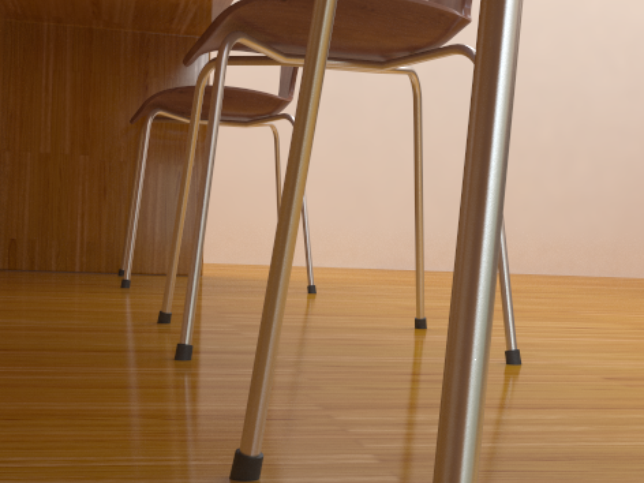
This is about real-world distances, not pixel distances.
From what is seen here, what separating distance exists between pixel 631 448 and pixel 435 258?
2.93 m

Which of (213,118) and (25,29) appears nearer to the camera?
(213,118)

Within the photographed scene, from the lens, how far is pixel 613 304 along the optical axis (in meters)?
2.43

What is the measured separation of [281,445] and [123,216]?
2.08 metres

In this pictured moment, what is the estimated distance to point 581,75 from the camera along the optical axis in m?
3.82

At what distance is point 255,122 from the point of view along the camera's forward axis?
2.55 meters

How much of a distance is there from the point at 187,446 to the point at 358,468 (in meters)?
0.12

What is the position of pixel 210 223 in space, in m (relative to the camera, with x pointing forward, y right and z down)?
(3.64, -0.33, -0.05)

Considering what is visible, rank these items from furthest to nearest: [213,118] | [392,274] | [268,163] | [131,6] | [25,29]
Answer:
[268,163]
[392,274]
[25,29]
[131,6]
[213,118]

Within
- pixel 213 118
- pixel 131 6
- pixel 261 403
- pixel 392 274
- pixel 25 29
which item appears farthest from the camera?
pixel 392 274

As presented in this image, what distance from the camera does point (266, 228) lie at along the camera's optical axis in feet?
12.0

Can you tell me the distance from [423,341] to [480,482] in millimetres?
827

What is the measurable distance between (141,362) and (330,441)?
1.45 ft

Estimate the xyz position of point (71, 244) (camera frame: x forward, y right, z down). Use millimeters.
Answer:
(2817, -563, 9)

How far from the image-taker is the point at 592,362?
4.49 feet

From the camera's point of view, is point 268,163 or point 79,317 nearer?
point 79,317

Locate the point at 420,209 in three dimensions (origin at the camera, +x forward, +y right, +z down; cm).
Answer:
(169, 14, -4)

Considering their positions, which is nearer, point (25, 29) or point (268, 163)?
point (25, 29)

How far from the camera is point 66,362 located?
1211 mm

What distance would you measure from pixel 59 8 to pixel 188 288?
4.86 ft

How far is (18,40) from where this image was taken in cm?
279

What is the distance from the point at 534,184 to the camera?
12.5 ft

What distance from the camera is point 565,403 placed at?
104 centimetres
